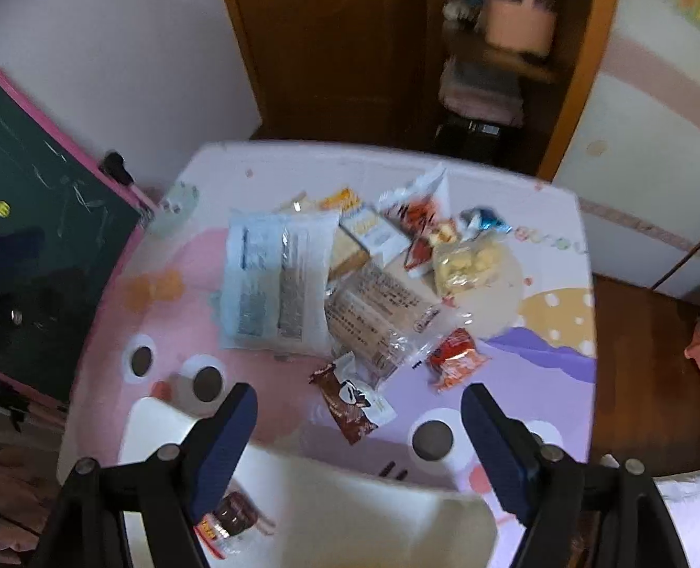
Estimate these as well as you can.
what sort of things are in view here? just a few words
snack packets, a white tray, a chalkboard, a cabinet

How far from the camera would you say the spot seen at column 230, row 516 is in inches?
8.8 inches

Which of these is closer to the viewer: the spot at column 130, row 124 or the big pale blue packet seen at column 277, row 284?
the big pale blue packet seen at column 277, row 284

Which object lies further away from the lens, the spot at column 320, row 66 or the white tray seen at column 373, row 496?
the spot at column 320, row 66

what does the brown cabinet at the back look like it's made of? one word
wood

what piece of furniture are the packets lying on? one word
table

